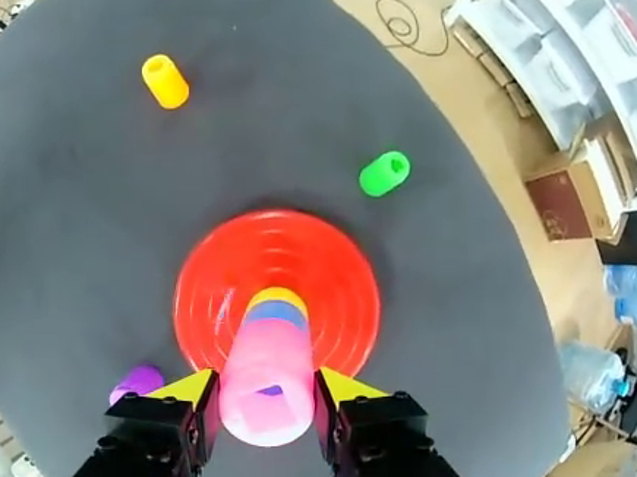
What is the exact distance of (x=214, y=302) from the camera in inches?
9.02

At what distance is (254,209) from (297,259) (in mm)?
61

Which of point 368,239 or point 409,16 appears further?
point 409,16

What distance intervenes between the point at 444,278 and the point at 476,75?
136.4 centimetres

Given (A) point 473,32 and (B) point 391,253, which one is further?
(A) point 473,32

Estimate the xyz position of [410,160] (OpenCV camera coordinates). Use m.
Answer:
(0.090, -0.076, 0.284)

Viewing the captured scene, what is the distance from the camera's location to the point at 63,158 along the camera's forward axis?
9.31 inches

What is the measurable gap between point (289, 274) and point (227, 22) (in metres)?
0.279

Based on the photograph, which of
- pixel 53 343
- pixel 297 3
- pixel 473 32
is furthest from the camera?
pixel 473 32

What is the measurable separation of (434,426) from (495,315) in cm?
13.5

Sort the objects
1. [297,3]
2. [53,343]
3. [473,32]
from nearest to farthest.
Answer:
[53,343] → [297,3] → [473,32]

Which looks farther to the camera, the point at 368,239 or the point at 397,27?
the point at 397,27

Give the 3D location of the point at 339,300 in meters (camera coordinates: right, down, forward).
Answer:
(0.017, 0.049, 0.241)

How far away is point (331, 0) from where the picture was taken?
29.0 cm

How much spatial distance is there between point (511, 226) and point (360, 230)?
0.595ft

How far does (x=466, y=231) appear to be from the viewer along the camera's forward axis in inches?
11.34

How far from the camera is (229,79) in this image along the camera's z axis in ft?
0.873

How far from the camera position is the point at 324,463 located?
254mm

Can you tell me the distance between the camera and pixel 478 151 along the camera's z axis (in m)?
1.137

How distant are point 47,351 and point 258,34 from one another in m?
0.412

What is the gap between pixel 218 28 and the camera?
269mm

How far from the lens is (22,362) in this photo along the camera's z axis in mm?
210

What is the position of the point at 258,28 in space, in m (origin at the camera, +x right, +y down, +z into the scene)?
(-0.056, -0.229, 0.274)
